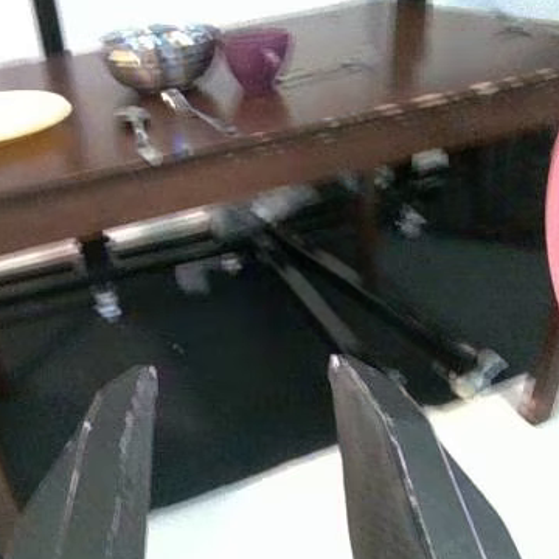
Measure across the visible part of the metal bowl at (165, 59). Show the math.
Physical size ≈ 14.0 cm
Edges: (104, 59), (211, 59)
Apparent size = 211 - 104 = 107 px
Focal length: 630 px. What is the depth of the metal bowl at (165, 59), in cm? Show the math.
Distance from the camera = focal length * physical size / apparent size = 630 * 14.0 / 107 = 82.4 cm
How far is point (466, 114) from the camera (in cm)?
76.5
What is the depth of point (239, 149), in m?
0.681
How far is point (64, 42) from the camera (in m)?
1.190
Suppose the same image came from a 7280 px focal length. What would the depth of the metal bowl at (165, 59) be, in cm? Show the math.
Distance from the camera = focal length * physical size / apparent size = 7280 * 14.0 / 107 = 952.5 cm
